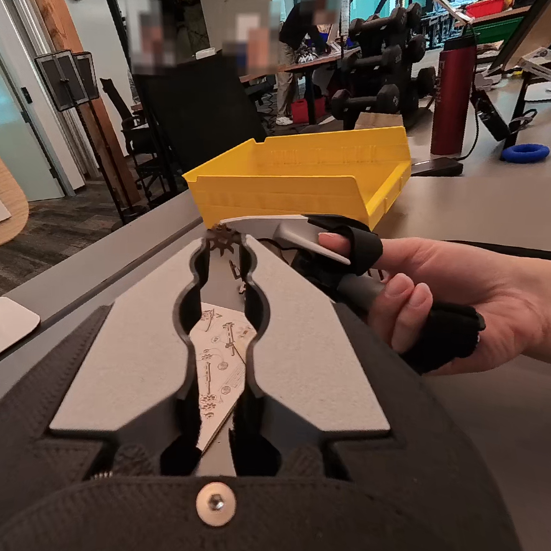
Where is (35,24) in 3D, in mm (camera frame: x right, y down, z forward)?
(-2772, -2889, 3419)

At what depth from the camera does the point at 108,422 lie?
62 mm

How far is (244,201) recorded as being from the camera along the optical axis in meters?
0.499

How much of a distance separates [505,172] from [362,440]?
760mm

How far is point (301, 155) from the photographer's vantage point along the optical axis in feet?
2.078

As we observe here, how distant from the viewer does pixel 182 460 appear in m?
0.239

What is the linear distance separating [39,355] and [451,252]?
1.385ft

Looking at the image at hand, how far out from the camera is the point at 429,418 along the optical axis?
0.072 m

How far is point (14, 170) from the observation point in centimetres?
374.7

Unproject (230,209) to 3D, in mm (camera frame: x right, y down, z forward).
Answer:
(-78, -106, 524)

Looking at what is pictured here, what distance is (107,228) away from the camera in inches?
104.80

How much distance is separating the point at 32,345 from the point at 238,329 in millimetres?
260

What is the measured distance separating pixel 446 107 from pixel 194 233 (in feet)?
1.934

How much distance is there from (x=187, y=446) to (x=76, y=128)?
500.6 cm

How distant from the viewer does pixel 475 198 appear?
1.775 feet

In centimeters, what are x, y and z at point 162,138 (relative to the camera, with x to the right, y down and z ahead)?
(-69.9, -83.0, 192.6)

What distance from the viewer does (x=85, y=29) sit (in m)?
4.026
